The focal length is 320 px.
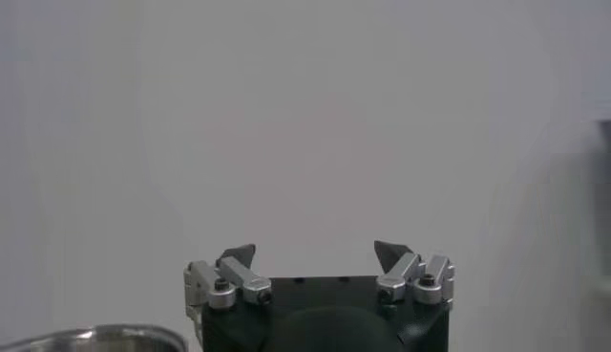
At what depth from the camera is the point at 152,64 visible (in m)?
0.525

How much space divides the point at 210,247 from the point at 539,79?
61.6 cm

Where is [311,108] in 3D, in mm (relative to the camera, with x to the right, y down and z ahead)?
(7, -124, 536)

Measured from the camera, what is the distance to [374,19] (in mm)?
542

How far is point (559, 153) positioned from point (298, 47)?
46.6 cm

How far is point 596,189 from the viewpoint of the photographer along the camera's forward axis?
499 mm

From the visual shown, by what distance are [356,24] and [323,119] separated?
0.573 feet

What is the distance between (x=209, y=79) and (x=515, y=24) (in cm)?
52.7

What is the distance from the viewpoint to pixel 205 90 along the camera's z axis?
0.528 metres

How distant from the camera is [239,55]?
53.0 cm

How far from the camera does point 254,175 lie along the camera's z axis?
529mm

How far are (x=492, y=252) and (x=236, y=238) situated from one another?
420mm

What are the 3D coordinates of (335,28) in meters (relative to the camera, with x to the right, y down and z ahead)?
(0.048, -0.263, 0.538)

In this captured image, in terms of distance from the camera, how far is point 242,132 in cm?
53.0

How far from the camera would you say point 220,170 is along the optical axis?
0.527m

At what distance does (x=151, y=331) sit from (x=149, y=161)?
0.883 ft

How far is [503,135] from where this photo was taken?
519mm

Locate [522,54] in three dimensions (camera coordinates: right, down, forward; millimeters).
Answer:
(363, -215, 525)
